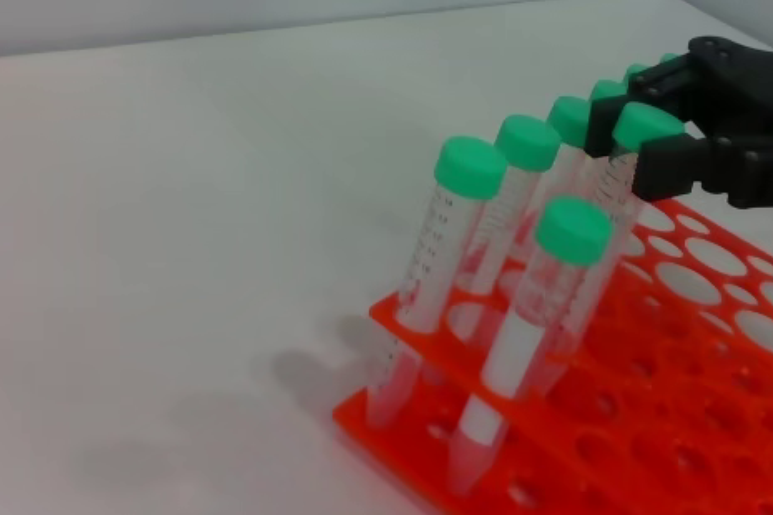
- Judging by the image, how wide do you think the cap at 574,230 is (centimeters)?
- 2.0 cm
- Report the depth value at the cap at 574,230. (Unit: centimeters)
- 29.2 cm
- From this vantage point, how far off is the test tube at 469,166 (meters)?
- 0.311 m
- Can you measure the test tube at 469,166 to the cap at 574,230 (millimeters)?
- 39 mm
